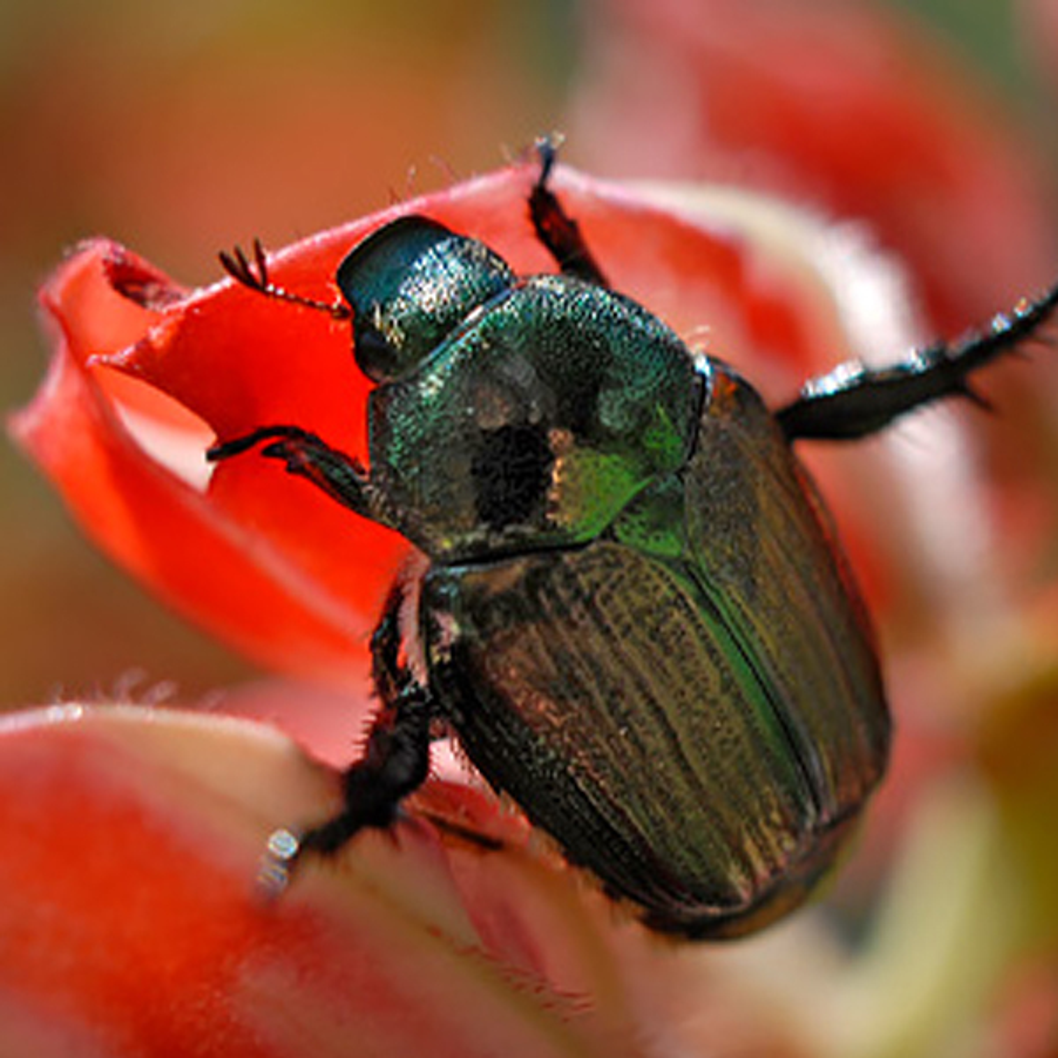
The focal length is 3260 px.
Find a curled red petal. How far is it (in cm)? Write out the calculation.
Pixel: (311, 383)
Edge pixels: (57, 482), (854, 263)
Apparent size = sqrt((854 - 57)^2 + (482 - 263)^2) = 827 px
Physical size ≈ 1.2 cm
Distance = focal length * physical size / apparent size = 3260 * 1.2 / 827 = 4.7 cm
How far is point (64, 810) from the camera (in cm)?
4.3
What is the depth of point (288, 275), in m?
0.044
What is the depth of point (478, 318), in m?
0.047
